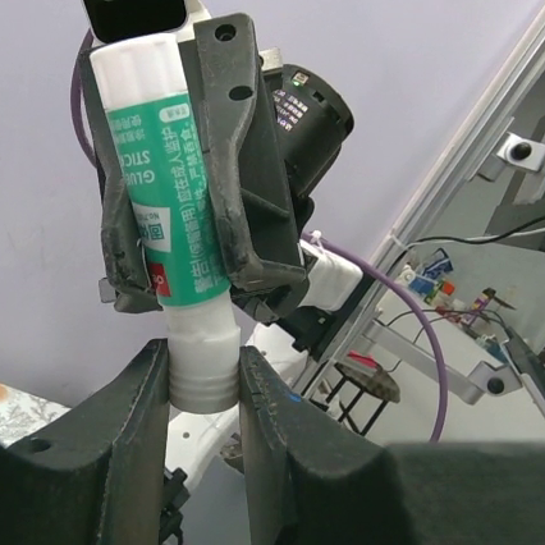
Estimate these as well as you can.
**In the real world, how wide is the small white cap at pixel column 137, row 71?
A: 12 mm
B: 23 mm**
A

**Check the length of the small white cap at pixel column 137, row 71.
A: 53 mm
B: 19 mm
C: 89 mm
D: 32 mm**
B

